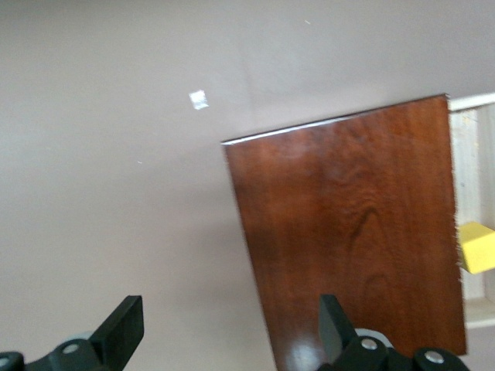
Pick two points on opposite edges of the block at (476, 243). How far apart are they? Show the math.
True size ~ 7.5 cm
Opposite edges: (476, 222), (476, 273)
Apparent size = 273 - 222 = 51 px
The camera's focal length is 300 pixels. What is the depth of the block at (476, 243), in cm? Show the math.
Distance = focal length * true size / apparent size = 300 * 7.5 / 51 = 44.1 cm
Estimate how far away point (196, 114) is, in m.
0.551
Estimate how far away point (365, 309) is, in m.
0.388
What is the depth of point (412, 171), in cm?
34.5
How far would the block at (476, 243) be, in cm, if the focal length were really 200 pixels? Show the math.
Distance = focal length * true size / apparent size = 200 * 7.5 / 51 = 29.4 cm
